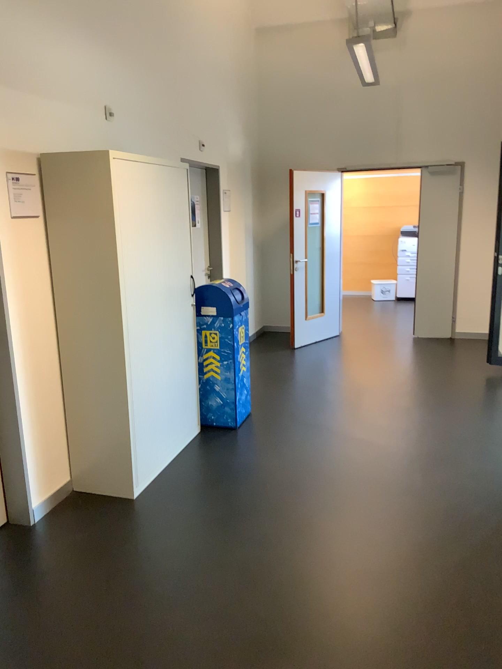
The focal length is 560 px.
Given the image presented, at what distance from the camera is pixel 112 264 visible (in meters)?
2.88

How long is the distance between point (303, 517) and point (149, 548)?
0.80 metres

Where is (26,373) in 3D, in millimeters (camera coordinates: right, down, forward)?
(-1143, 238, 2840)

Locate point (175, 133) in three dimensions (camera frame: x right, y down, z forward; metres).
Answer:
(-0.62, -1.62, 4.63)

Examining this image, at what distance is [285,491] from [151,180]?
6.37 feet

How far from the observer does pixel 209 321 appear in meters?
3.95

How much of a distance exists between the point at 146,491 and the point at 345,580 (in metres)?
1.31

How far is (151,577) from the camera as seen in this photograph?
8.05ft

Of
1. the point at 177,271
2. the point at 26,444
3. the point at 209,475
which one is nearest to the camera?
the point at 26,444

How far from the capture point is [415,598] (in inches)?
90.0

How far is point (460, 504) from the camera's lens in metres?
2.98

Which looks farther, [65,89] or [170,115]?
[170,115]

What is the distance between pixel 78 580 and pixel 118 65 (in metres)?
3.05

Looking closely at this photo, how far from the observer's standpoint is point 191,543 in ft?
8.87

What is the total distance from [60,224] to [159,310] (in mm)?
788

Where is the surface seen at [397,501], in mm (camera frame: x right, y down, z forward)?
(802, 950, 3025)

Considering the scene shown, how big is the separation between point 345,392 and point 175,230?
221 centimetres

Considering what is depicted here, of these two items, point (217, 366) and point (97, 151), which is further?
point (217, 366)

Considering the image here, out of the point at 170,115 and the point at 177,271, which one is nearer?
the point at 177,271

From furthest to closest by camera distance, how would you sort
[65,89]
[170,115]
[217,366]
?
[170,115] > [217,366] > [65,89]

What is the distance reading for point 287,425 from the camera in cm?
416

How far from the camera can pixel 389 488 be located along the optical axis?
10.4 ft

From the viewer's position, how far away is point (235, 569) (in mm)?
2500
